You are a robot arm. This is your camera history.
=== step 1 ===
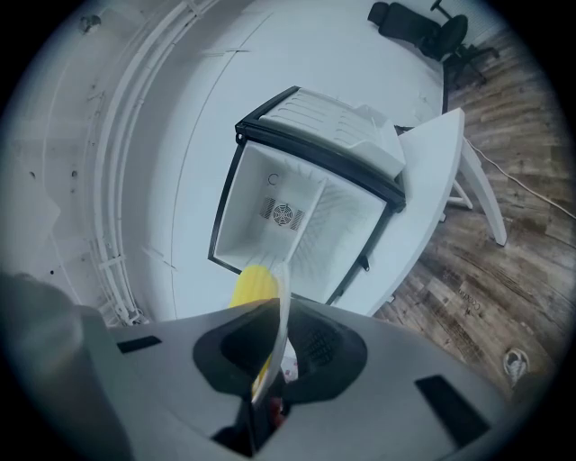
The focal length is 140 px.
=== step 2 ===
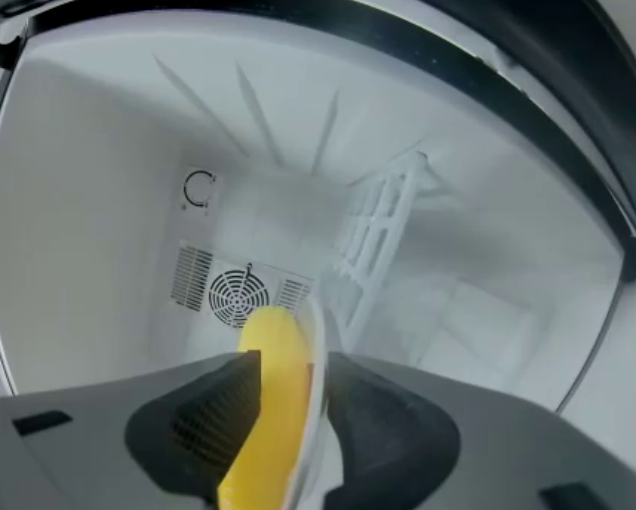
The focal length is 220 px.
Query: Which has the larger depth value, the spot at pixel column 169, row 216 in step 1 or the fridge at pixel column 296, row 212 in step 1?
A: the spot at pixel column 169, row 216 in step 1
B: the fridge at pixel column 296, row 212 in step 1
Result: A
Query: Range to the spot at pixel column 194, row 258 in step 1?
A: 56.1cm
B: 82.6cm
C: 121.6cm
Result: C
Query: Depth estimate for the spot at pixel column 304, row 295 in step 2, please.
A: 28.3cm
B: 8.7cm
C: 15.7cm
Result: A
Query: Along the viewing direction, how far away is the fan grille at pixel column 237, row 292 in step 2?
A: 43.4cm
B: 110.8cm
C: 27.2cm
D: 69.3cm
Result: C
